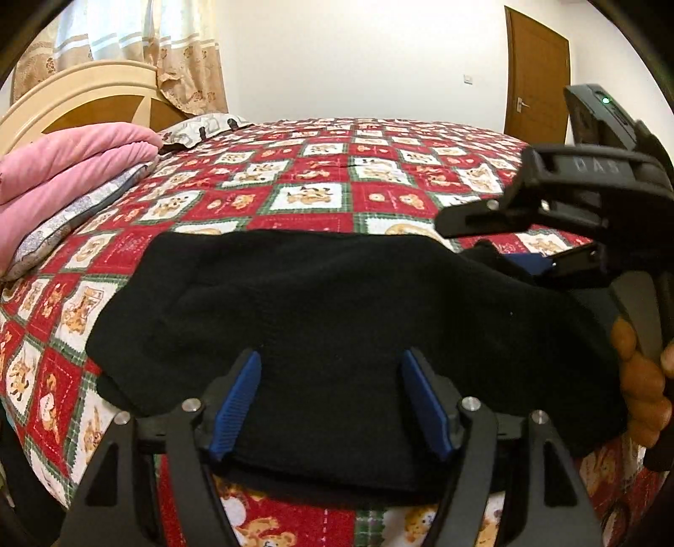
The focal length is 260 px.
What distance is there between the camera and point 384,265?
136 millimetres

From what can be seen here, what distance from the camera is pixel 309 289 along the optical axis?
5.01 inches

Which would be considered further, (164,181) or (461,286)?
(164,181)

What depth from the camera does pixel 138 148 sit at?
45.2cm

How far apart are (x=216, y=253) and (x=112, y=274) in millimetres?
149

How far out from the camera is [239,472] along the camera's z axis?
80mm

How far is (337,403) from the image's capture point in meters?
0.097

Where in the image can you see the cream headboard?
(84, 97)

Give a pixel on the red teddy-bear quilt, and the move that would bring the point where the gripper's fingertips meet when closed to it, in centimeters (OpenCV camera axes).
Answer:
(320, 198), offset (-0.9, -13.0, 13.6)

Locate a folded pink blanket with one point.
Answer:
[63,160]

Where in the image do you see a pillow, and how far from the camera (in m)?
(198, 128), 0.774 m

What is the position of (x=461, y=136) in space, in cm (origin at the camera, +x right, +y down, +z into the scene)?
(49.1, -56.2, 75.0)

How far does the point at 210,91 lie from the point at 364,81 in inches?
47.50

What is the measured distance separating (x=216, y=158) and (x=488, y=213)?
0.574m

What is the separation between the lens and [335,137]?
1.822ft

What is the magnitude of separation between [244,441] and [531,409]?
13.1 centimetres

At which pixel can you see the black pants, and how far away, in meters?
(337,303), 0.125 meters

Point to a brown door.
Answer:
(535, 76)

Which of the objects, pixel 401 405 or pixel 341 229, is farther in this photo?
pixel 341 229

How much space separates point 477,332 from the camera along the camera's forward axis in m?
0.111

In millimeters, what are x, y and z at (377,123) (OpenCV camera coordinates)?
(189, -648, 860)

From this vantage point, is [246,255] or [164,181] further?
[164,181]

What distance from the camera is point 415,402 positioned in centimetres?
8.7
